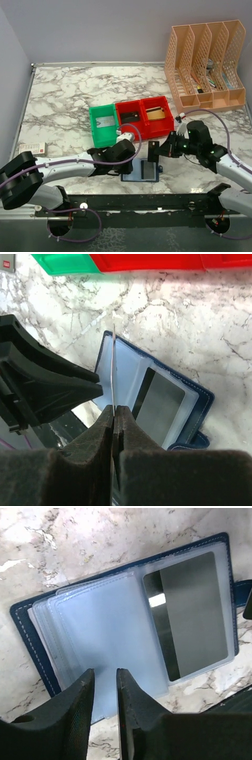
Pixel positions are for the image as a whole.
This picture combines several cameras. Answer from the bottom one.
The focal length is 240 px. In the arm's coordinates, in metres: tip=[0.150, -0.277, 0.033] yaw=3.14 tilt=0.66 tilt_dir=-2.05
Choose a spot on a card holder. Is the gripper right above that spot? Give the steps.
Card holder: at (23, 627)
Spot straight below the gripper: (98, 663)
Error right in the picture ≈ -0.045 m
Error up in the picture ≈ 0.028 m
Picture right, in the arm's axes = (cos(yaw), sin(yaw)) = (cos(3.14), sin(3.14)) = (-1.000, 0.002)
Picture up, in the arm's axes = (-sin(yaw), cos(yaw)) = (-0.002, -1.000)
Move = error right × picture right + error up × picture up = -0.045 × (-1.000, 0.002) + 0.028 × (-0.002, -1.000) = (0.045, -0.028) m
Goal = tip + move = (0.150, -0.277) + (0.045, -0.028) = (0.195, -0.305) m
Distance to move = √(0.045² + (-0.028)²) = 0.053 m
Lined up (within 0.02 m)? 0.053 ≥ 0.02, so no
